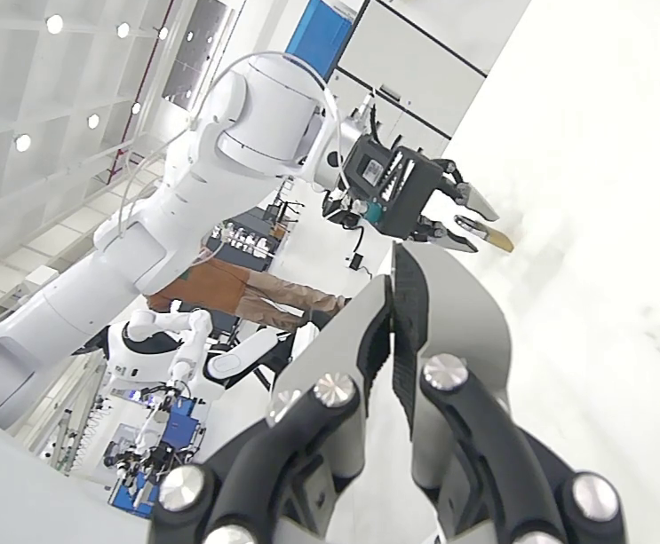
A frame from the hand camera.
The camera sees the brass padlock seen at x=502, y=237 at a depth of 42 centimeters.
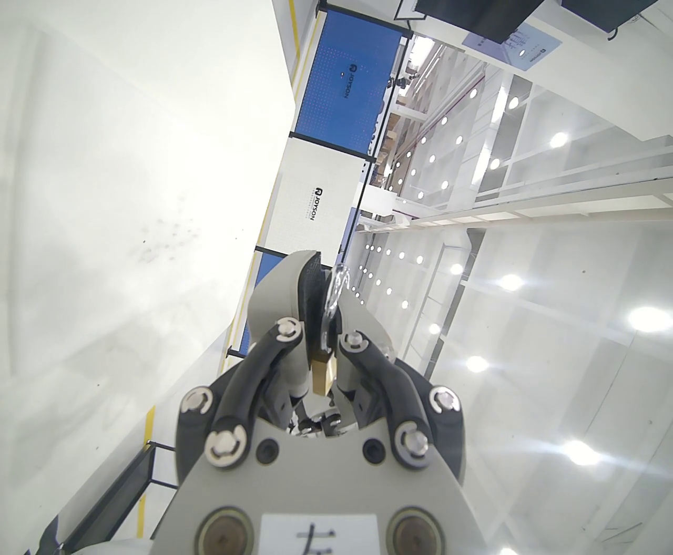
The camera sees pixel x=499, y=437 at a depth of 563 centimeters.
